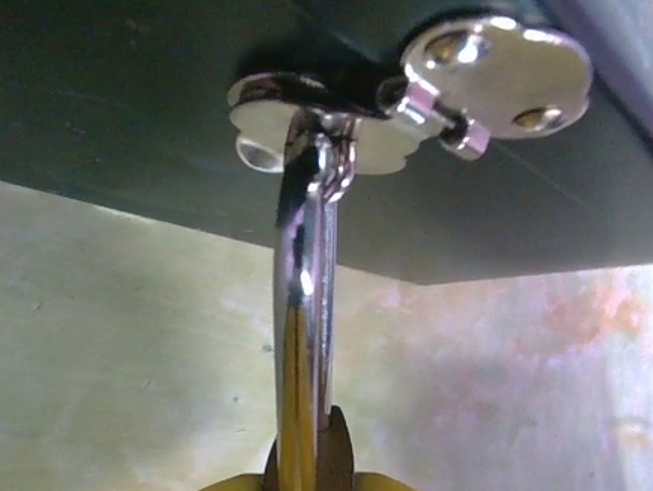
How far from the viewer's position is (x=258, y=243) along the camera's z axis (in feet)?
0.434

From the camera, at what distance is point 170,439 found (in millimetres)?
111

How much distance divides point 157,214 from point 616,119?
0.079m

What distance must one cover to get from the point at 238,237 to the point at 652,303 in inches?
14.18

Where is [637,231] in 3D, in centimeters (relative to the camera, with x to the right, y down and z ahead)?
(5.2, -0.2, 10.2)

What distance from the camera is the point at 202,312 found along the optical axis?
12.1 cm

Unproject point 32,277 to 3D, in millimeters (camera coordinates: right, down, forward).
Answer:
(-49, 5, 96)

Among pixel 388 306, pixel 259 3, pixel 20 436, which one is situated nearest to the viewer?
pixel 259 3

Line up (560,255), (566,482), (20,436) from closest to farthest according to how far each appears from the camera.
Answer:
1. (20,436)
2. (560,255)
3. (566,482)

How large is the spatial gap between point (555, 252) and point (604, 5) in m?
0.074

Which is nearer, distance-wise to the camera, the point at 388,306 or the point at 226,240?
the point at 226,240

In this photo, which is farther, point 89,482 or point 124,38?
point 89,482

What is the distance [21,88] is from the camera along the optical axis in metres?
0.063

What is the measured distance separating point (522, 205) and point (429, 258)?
4.7 centimetres

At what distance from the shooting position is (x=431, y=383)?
0.183 metres

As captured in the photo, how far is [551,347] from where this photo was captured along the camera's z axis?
260mm

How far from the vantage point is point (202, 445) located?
0.382ft

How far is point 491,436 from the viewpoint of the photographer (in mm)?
209

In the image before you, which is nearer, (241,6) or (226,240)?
(241,6)

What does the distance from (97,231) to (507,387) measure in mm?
171

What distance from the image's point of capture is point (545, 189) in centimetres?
8.4

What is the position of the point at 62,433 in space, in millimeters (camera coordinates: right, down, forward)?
(-45, 32, 96)

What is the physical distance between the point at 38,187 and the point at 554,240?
9.1cm
